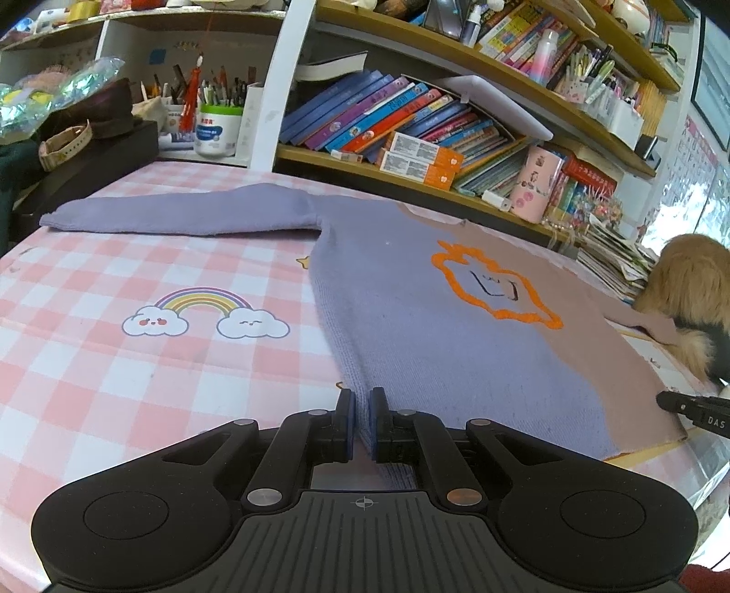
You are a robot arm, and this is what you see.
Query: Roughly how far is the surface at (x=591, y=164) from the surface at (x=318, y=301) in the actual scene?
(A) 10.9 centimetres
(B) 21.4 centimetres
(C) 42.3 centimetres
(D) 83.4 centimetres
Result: (D)
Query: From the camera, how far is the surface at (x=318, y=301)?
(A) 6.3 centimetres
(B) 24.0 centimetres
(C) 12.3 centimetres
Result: (B)
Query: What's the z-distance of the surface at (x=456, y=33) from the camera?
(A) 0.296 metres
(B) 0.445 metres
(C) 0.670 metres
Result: (B)
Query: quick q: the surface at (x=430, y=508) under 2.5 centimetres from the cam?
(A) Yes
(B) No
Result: (B)
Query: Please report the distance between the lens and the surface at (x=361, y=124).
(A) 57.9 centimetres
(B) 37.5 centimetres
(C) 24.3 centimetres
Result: (A)
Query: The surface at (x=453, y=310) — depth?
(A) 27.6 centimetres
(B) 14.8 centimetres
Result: (A)
